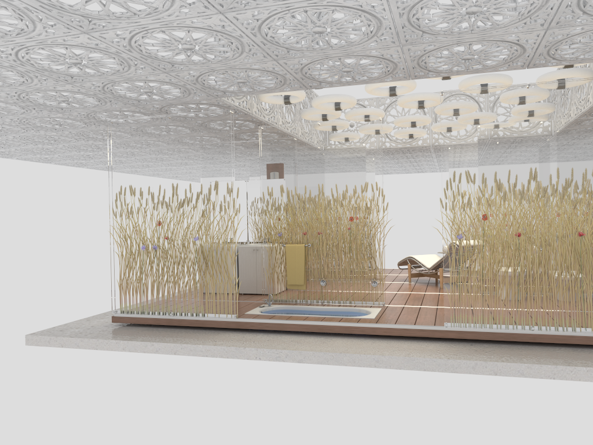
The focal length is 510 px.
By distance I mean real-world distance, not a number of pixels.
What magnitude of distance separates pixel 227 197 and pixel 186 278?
3.89 feet

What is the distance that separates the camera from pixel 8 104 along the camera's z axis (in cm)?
664

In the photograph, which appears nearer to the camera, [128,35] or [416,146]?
[128,35]

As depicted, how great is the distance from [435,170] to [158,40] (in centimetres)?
1476

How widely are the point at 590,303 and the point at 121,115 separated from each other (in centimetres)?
649

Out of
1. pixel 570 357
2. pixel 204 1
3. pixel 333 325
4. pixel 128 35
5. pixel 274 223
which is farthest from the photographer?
pixel 274 223

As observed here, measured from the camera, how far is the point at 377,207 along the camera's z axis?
23.3ft

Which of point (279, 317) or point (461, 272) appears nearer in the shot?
point (461, 272)

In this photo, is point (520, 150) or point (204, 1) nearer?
point (204, 1)

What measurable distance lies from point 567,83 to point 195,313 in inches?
197

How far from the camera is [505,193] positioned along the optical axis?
5.47 m

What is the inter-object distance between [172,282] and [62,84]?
2.68 m

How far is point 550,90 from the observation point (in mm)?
5332

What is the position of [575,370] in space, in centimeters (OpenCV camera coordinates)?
(255, 135, 470)

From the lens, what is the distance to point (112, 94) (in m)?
6.26

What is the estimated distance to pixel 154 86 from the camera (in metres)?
5.94

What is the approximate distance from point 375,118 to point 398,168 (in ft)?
33.7

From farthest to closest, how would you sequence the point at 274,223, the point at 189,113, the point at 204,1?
the point at 274,223 → the point at 189,113 → the point at 204,1

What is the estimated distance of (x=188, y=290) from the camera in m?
6.57

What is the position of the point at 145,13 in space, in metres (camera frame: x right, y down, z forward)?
(-1.13, -1.56, 3.83)

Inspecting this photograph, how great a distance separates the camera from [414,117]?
9.54m

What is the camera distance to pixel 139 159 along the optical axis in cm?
675

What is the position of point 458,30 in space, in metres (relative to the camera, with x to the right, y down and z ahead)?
(1.37, -1.61, 4.33)
